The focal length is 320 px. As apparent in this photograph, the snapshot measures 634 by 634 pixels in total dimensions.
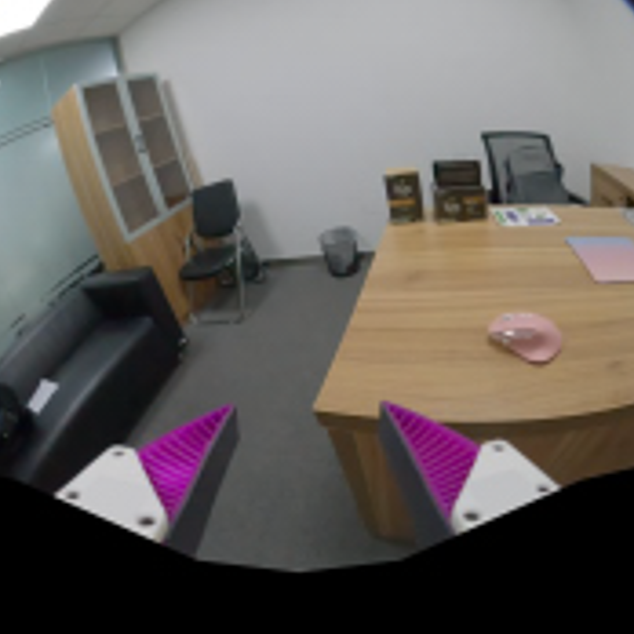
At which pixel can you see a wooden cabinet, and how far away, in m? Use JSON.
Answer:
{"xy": [132, 162], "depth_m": 1.649}

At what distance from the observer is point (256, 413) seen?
4.530 feet

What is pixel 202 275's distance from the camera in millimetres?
1946

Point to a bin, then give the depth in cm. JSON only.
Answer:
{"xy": [340, 249], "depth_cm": 207.2}

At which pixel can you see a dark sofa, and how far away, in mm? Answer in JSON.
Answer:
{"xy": [56, 369], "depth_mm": 1326}

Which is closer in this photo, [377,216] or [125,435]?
[125,435]

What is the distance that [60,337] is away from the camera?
1.400m

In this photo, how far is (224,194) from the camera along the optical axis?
6.620 feet

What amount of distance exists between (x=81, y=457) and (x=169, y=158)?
2056mm

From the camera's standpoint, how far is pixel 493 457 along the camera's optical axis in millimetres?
89

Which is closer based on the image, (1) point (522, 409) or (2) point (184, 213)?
(1) point (522, 409)

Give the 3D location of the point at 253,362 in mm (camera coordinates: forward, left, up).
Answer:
(1685, 339, -249)

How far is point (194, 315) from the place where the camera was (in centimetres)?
217.4

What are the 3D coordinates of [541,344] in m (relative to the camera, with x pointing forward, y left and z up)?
(0.366, -0.317, -0.048)

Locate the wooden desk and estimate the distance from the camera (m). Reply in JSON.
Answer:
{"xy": [439, 333], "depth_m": 0.476}

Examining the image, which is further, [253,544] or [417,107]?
[417,107]

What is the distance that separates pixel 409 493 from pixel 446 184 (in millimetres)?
818

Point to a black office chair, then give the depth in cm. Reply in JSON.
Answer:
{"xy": [526, 165], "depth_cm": 115.1}

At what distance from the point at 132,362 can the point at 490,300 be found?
1.555 metres

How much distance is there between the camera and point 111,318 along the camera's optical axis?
1.665m

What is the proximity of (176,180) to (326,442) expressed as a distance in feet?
6.740

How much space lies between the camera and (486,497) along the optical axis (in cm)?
6.9

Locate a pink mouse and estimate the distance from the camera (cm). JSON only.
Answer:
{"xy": [526, 337], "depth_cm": 37.0}
